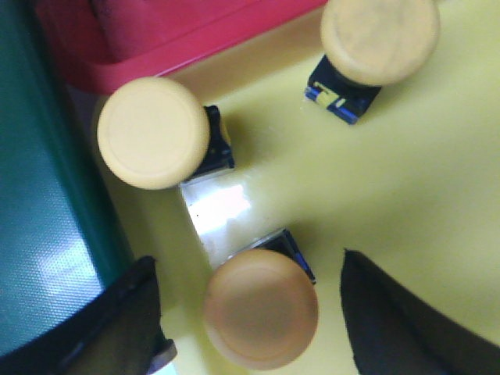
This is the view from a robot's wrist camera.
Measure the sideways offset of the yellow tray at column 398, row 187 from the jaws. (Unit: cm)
7.4cm to the right.
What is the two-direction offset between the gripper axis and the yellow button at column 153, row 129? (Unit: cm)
3.5cm to the left / 4.1cm up.
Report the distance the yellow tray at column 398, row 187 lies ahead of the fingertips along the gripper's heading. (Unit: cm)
Around 8.6cm.
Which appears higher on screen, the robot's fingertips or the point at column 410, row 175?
The point at column 410, row 175.
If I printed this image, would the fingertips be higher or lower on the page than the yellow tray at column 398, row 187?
Lower.
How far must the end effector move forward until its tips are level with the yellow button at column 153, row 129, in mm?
Around 29mm.
